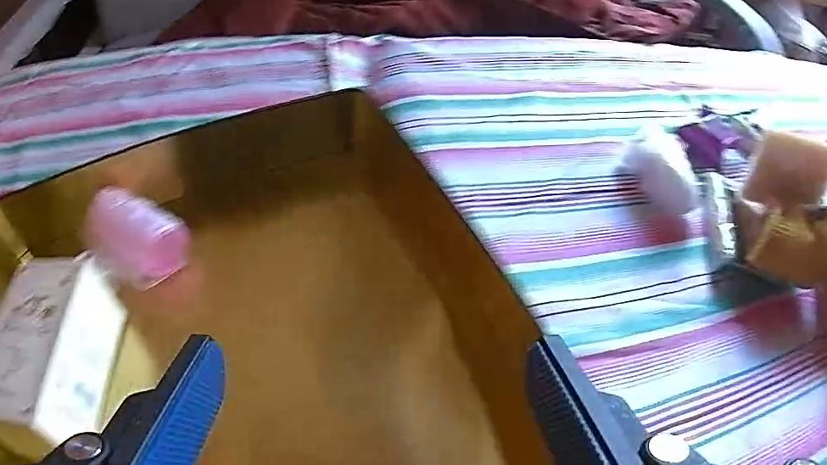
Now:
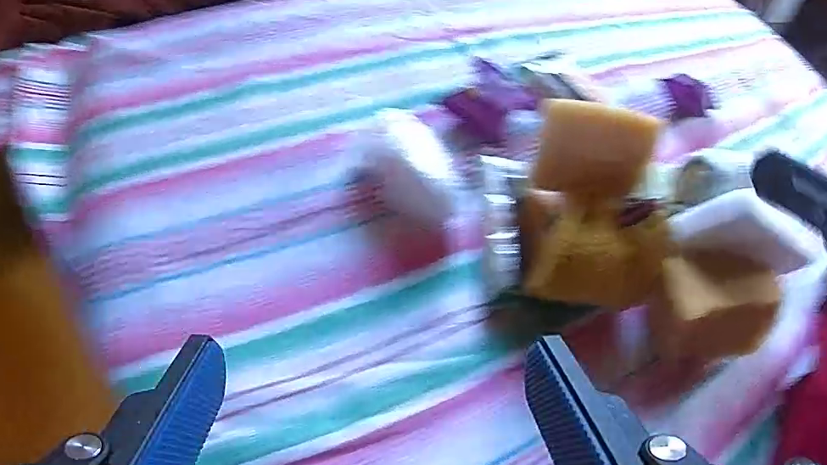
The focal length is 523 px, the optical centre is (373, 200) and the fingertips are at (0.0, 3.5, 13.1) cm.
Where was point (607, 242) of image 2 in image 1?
[802, 230]
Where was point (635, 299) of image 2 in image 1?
[814, 282]
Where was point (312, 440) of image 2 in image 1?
[599, 343]
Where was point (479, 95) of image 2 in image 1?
[706, 130]
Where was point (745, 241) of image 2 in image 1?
out of view
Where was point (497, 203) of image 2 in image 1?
[721, 204]
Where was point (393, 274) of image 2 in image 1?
[650, 243]
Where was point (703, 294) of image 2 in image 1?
out of view
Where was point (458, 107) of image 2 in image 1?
[690, 137]
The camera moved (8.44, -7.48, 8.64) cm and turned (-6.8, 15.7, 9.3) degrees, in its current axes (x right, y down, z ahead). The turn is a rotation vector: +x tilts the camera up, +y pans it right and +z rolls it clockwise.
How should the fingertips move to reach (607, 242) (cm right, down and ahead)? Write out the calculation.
Same point in image 1: (802, 230)
Lens distortion: too large to triangulate
Estimated depth ≈ 23.7 cm
Right of the camera ≈ 11.5 cm
Down from the camera ≈ 2.1 cm
Offset = (right, down, depth) − fingertips = (11.5, 2.1, 23.7) − (0.0, 3.5, 13.1) = (11.5, -1.4, 10.6) cm
Between the fingers? no
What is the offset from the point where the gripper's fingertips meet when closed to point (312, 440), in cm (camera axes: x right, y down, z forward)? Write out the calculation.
Same point in image 1: (599, 343)
Lens distortion: large, but it has little effect on this depth
With the camera's turn undone = (599, 343) rotated by (6.8, -15.7, -9.3) degrees = (454, 246)
Shift in y = 246 − 440 = -194 px
Pixels from centre = 246 − 200 = 46 px
Depth = (focal length × move down − pixels from centre × move ahead) ÷ shift = (523 × (-7.48) − 46 × 8.64) ÷ (-194) = (-3912.04 − 397.44) ÷ (-194) = -4309.48 ÷ (-194) = 22.2 cm
Right of the camera ≈ -2.8 cm
Down from the camera ≈ 11.1 cm
Offset = (right, down, depth) − fingertips = (-2.8, 11.1, 22.2) − (0.0, 3.5, 13.1) = (-2.8, 7.6, 9.1) cm
Between the fingers? no
